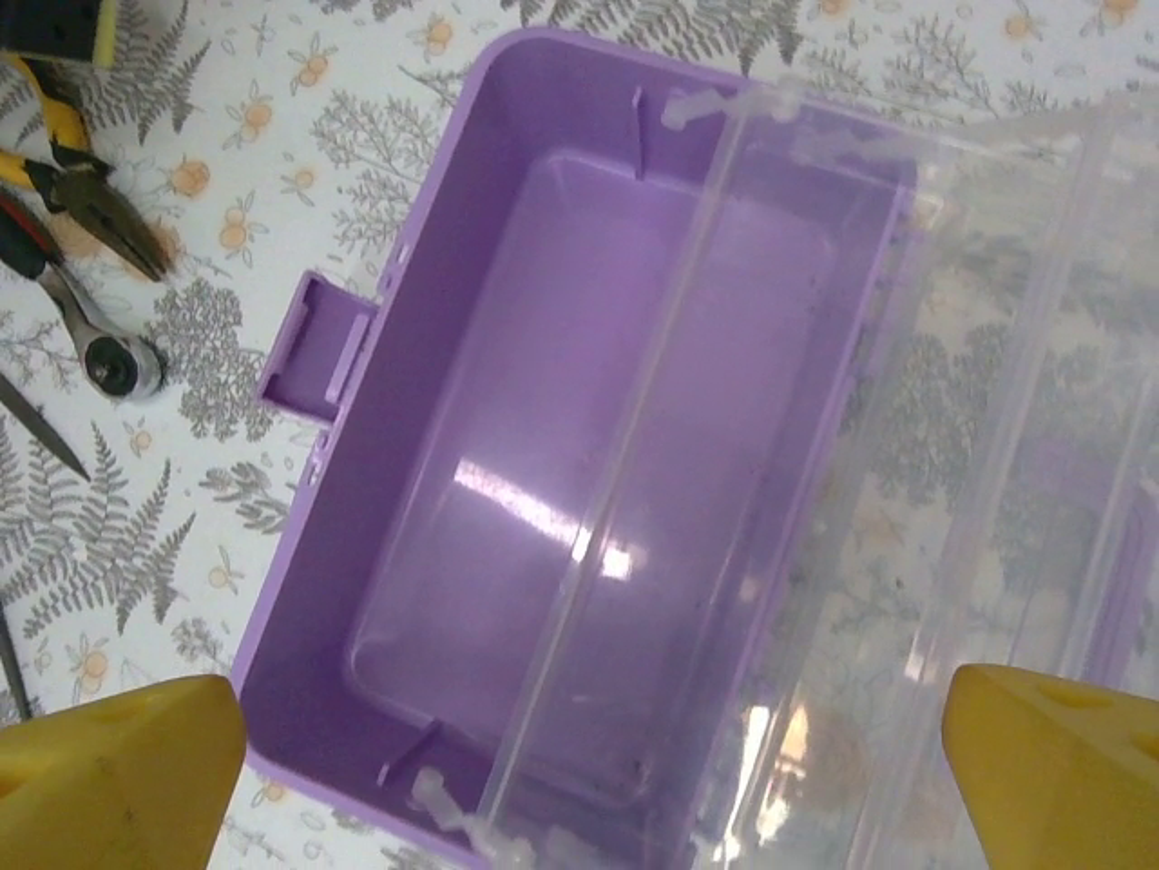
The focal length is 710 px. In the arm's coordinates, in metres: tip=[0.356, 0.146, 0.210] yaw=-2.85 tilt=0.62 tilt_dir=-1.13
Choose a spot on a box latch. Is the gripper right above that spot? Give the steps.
Box latch: pixel (323, 345)
Where the gripper would land: (639, 605)
Offset right in the picture: about -0.104 m
Offset up in the picture: about 0.094 m
Picture right, in the arm's axes = (cos(yaw), sin(yaw)) = (cos(-2.85), sin(-2.85)) = (-0.958, -0.287)
Picture up, in the arm's axes = (-sin(yaw), cos(yaw)) = (0.287, -0.958)
Move = offset right * picture right + offset up * picture up = -0.104 * (-0.958, -0.287) + 0.094 * (0.287, -0.958) = (0.127, -0.060) m
Goal = tip + move = (0.356, 0.146) + (0.127, -0.060) = (0.483, 0.086) m
Distance to move = sqrt(0.127^2 + (-0.060)^2) = 0.140 m
Lined up (within 0.02 m)? 0.140 >= 0.02, so no
